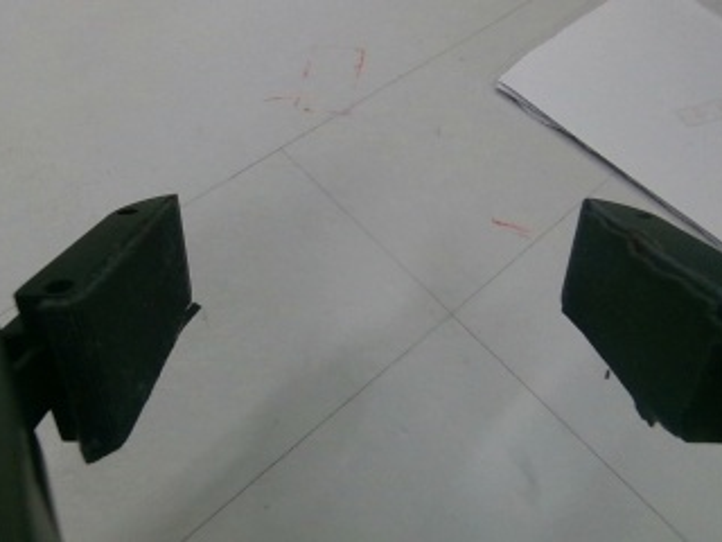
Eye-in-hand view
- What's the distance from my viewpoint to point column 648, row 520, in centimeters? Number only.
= 12.9
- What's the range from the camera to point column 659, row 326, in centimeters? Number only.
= 7.7
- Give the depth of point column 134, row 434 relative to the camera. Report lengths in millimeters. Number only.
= 135
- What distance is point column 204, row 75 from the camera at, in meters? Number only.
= 0.209
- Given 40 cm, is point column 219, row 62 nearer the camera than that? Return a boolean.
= True
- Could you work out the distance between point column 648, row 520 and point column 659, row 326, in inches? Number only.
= 3.2
